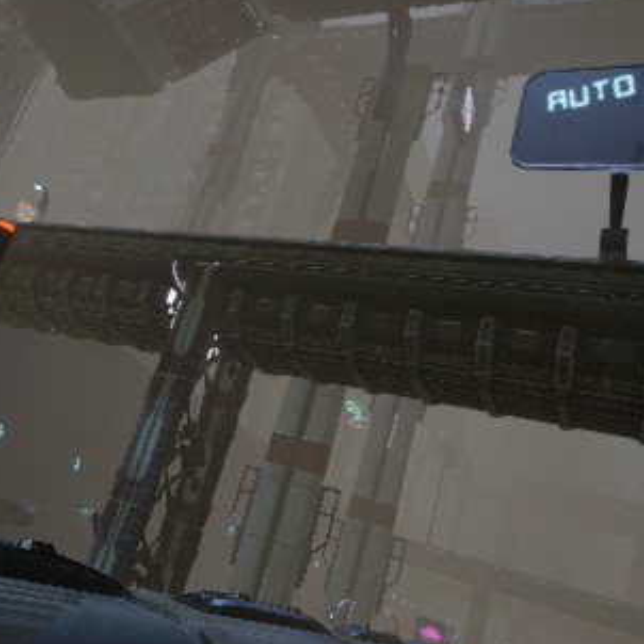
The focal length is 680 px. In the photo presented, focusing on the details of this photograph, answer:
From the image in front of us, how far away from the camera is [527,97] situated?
12413 mm

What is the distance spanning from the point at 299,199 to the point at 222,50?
43978 millimetres

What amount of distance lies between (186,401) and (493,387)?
6.48 metres

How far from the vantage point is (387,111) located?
28932 mm

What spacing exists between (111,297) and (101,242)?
1625 mm

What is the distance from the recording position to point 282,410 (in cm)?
2530

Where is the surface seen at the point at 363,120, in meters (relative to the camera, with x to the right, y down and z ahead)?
(1.61, -8.83, 30.22)

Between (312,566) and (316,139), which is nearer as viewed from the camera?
(312,566)

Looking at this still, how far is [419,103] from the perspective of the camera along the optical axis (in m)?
29.5

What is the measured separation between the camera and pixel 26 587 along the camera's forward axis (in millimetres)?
29401

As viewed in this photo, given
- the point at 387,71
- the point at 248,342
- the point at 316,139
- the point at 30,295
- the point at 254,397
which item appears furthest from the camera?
the point at 316,139

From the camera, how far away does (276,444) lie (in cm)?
2477

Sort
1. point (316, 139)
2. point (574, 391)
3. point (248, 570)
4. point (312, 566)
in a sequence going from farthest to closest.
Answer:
point (316, 139)
point (312, 566)
point (248, 570)
point (574, 391)

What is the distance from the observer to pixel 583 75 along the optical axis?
482 inches

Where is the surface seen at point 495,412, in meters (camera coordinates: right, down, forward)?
(3.41, 1.83, 14.93)

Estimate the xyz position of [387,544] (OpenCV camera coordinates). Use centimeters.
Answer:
(269, 1021, 3286)

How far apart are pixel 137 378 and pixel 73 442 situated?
18.0ft

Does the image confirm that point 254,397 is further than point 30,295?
Yes

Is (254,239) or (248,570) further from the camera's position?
(248,570)

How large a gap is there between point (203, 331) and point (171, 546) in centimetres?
545

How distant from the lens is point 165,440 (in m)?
15.0

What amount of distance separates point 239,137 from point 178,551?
3561 cm

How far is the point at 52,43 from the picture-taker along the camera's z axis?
32548mm
